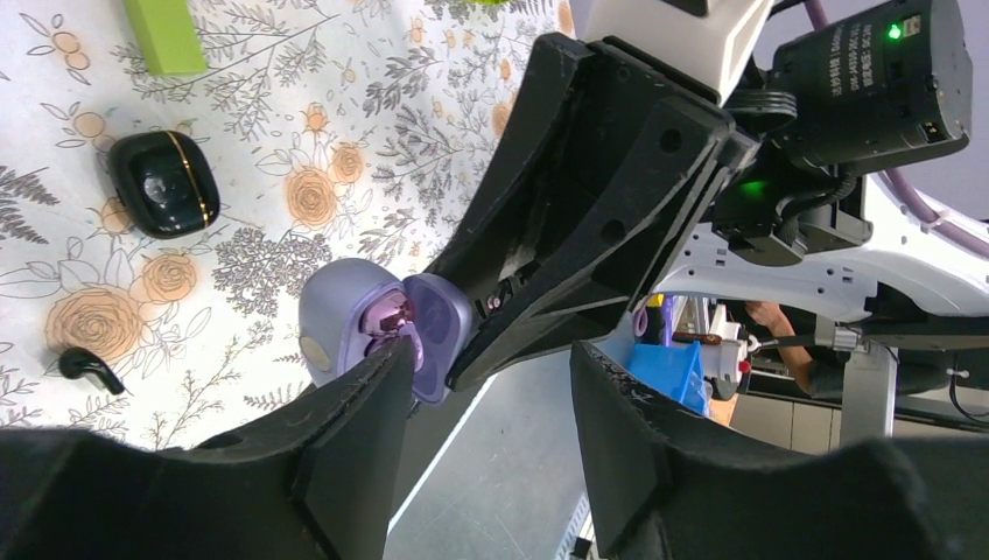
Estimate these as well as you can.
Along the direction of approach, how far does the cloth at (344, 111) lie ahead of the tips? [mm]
251 mm

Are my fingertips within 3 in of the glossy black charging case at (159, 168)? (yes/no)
No

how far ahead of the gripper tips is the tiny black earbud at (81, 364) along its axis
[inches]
1.5 in

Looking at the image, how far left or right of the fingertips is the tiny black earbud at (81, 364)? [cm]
Left by 19.3 cm

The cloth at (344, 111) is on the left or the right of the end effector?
Left

